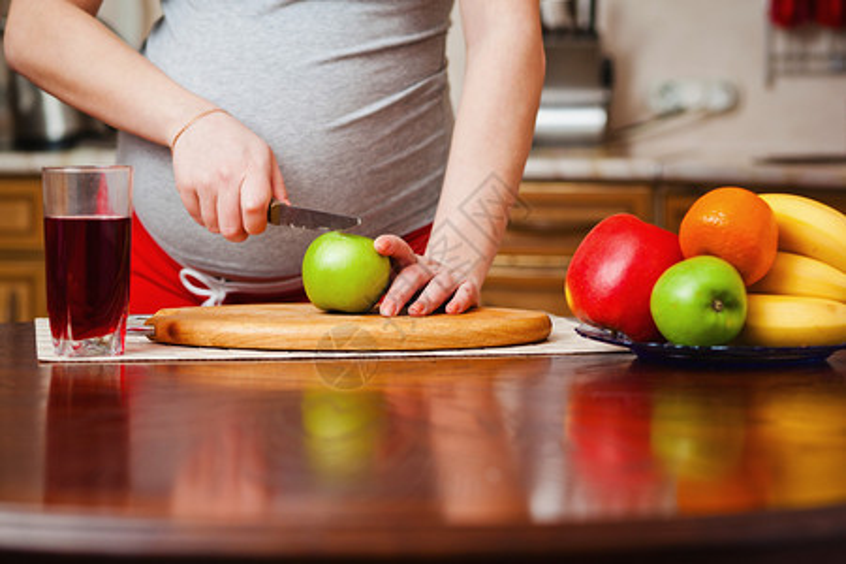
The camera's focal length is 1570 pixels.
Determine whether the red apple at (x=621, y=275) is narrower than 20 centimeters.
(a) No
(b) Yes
b
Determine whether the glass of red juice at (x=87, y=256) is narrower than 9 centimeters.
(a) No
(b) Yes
b
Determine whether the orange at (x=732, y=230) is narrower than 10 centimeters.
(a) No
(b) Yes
b
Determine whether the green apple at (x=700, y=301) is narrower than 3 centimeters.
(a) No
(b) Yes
a
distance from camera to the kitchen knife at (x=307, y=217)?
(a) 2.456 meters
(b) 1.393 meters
b
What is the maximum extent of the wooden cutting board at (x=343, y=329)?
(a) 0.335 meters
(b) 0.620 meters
a
